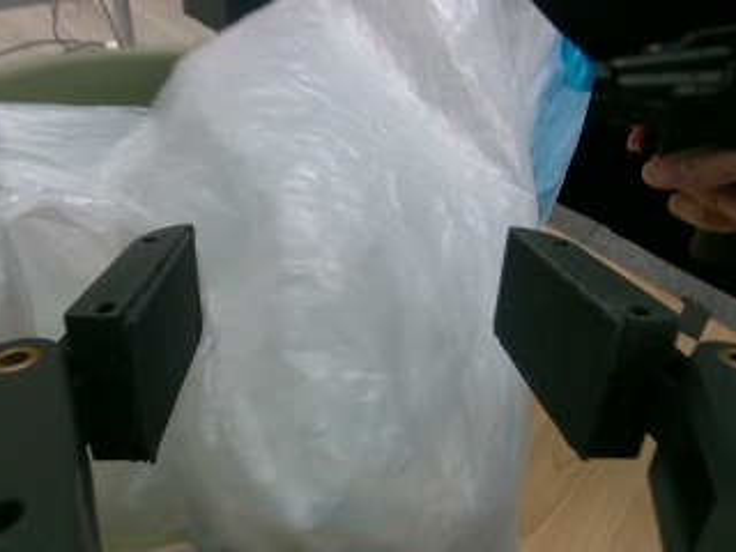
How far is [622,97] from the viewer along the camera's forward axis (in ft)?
0.745

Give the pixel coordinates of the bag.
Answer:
[353,208]

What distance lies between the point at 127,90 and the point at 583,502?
0.346 meters

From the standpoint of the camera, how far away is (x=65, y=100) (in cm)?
20.3

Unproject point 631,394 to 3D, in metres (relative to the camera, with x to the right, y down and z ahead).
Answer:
(0.040, 0.018, 0.080)

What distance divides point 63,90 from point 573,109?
0.226 metres

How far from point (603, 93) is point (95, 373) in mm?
238

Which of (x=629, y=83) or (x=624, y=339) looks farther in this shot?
(x=629, y=83)

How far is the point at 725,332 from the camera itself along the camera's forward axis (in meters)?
0.458

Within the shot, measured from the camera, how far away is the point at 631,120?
23.2 cm

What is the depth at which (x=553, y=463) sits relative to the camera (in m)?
0.335

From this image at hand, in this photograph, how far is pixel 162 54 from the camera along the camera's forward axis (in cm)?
21.8

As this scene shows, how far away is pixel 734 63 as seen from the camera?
0.745 feet

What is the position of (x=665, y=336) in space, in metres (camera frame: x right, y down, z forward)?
(0.044, 0.009, 0.078)

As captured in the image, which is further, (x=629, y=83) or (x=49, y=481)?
(x=629, y=83)

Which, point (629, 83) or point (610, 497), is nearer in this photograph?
point (629, 83)

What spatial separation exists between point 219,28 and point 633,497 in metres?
1.932

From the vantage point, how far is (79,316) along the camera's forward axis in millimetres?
70
